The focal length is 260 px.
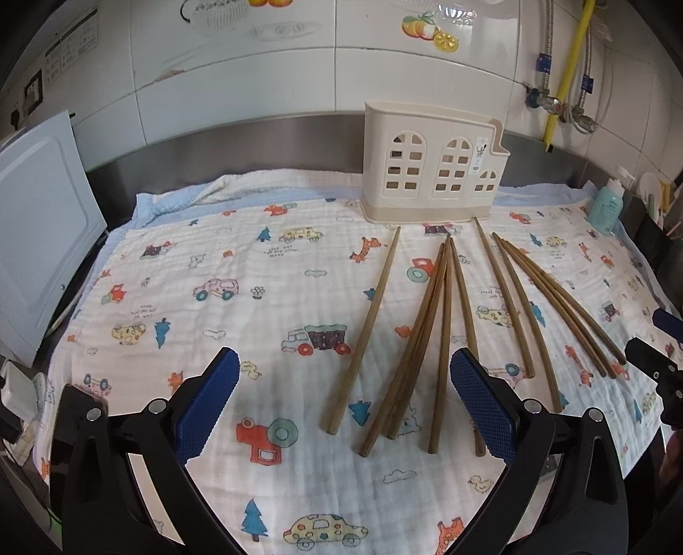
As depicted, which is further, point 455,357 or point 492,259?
point 492,259

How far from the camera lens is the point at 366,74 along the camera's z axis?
12.23 inches

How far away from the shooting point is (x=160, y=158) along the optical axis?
321 millimetres

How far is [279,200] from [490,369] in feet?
1.09

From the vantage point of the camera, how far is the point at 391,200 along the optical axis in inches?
11.91

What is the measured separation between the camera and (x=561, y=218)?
36.2 cm

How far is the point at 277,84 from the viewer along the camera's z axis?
30.5cm

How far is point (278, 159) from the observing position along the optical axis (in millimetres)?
367

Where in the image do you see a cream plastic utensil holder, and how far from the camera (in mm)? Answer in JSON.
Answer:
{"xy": [431, 165], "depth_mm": 268}

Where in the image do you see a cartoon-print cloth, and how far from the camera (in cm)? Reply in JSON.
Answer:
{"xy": [239, 299], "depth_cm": 23.3}

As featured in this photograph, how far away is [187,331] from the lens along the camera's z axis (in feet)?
0.67

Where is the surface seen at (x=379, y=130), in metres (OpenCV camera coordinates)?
(0.036, -0.149, 0.240)

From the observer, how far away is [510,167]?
418mm

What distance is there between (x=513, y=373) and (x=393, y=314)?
121 mm

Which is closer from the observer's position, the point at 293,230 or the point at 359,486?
the point at 359,486

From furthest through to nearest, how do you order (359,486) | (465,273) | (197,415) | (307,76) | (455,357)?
(307,76)
(465,273)
(359,486)
(455,357)
(197,415)

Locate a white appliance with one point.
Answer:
(39, 239)

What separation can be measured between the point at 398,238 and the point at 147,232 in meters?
0.37

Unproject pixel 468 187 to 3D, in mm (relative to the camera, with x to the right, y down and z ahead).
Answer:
(158, -113, 295)

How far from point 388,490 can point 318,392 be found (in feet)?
0.29
